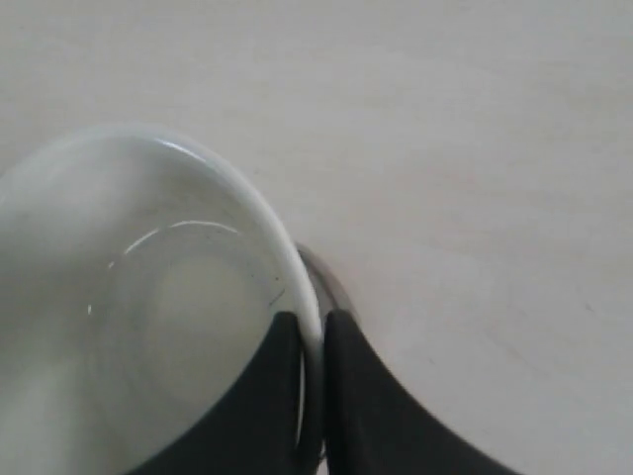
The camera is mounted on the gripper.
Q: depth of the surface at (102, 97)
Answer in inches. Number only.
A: 17.2
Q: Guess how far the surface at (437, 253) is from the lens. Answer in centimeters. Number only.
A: 28.6
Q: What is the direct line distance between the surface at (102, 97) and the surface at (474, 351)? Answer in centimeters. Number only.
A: 37.1
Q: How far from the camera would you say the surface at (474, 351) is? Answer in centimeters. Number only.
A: 27.1
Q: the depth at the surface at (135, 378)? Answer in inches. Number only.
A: 6.3
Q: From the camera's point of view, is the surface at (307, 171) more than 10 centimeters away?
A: Yes
